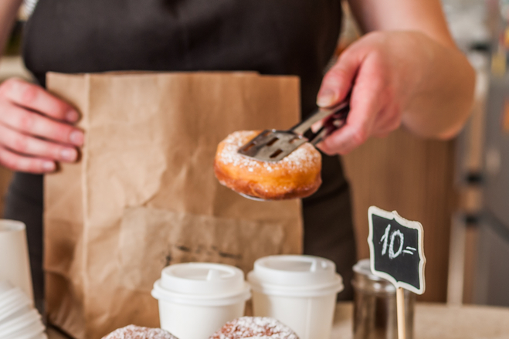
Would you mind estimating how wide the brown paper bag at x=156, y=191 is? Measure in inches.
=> 10.6 inches
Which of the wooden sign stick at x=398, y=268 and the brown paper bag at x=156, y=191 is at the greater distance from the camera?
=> The brown paper bag
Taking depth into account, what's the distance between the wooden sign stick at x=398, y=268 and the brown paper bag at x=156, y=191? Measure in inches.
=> 11.0 inches
